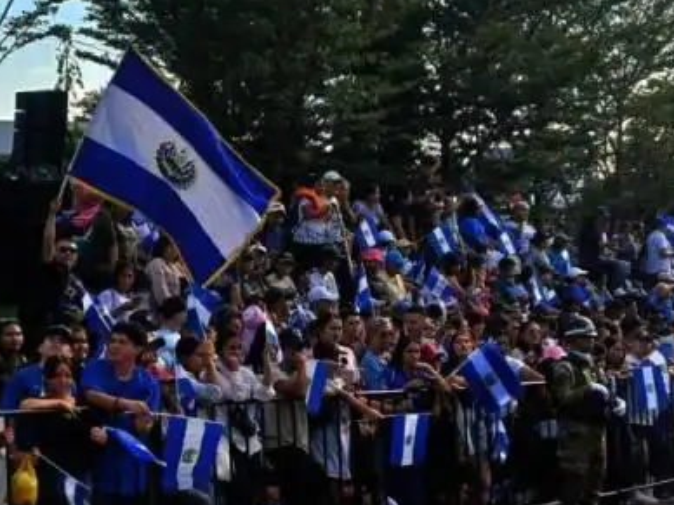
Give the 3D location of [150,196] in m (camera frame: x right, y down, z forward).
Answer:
(-1.37, -0.41, 11.79)

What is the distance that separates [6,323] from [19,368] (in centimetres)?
59

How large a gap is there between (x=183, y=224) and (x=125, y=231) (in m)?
5.16

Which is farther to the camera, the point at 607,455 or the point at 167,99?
the point at 607,455

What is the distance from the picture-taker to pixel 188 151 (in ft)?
39.0

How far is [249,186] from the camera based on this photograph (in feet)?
39.8

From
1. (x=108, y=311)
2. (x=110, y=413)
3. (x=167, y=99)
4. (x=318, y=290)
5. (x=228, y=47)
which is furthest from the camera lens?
(x=228, y=47)

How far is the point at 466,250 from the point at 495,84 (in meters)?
4.99

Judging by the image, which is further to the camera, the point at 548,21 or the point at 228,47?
the point at 548,21

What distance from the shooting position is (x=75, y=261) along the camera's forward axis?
1516cm

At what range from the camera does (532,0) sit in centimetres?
2712

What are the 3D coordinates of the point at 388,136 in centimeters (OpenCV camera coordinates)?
(79, -181, 2494)

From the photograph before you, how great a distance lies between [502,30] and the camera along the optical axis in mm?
25576

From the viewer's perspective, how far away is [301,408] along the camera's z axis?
37.4 feet

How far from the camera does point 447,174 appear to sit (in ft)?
88.5

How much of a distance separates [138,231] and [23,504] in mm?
9162

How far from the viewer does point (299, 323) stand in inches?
594

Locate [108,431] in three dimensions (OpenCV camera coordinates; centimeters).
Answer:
(-139, 109, 974)

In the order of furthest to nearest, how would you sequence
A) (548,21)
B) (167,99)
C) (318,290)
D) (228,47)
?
(548,21), (228,47), (318,290), (167,99)

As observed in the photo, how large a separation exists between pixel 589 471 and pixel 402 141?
42.9ft

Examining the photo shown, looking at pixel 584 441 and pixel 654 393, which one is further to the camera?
pixel 654 393

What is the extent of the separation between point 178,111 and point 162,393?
239cm

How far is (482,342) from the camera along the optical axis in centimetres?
1383
